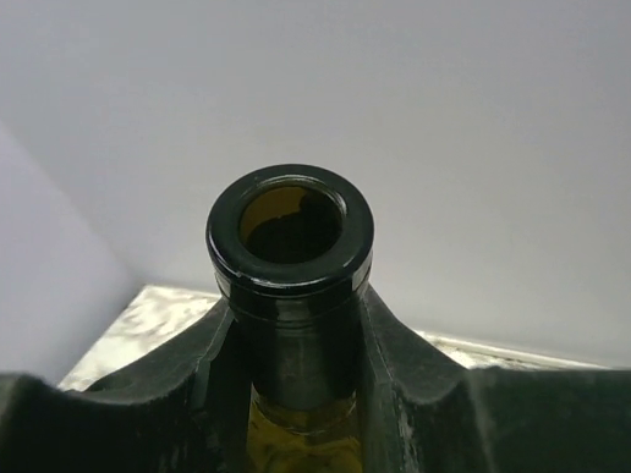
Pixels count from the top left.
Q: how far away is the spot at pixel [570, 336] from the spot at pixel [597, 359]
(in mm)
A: approximately 41 mm
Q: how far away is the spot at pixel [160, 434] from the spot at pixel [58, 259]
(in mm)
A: approximately 931 mm
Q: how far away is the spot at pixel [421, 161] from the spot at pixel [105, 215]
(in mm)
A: approximately 633 mm
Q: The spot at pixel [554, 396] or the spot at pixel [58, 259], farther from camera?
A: the spot at pixel [58, 259]
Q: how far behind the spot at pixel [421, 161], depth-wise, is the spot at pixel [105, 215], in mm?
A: approximately 405 mm
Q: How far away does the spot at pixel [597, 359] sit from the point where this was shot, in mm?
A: approximately 541 mm
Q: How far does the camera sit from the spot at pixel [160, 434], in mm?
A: approximately 64 mm
